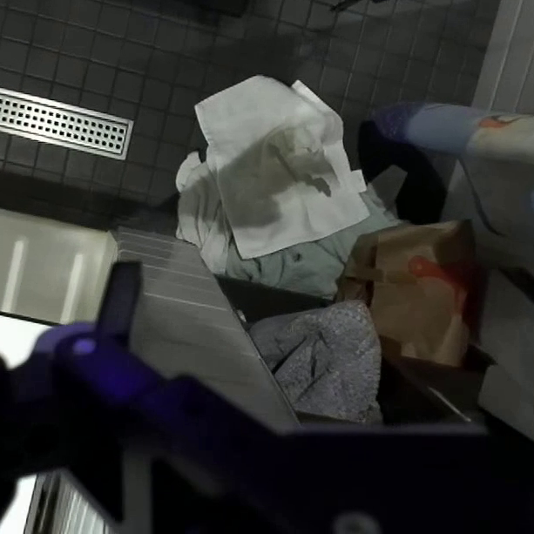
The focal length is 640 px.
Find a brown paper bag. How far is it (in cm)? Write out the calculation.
Location: (409, 273)
Edges: (340, 278), (468, 294)
Apparent size = sqrt((468 - 340)**2 + (294 - 278)**2) = 129 px
Actual size ~ 20.7 cm
Depth = focal length * actual size / apparent size = 640 * 20.7 / 129 = 102.7 cm
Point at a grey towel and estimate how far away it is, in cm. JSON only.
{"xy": [316, 343], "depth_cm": 77.5}
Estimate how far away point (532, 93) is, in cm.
104.9
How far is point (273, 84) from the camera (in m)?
1.15
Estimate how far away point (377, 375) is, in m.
0.79
